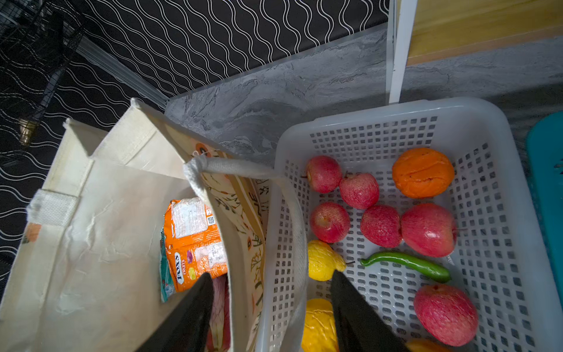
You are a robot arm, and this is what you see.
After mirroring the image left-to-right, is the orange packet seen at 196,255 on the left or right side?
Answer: Right
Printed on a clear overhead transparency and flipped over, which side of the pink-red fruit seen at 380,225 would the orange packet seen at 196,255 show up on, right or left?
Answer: Right
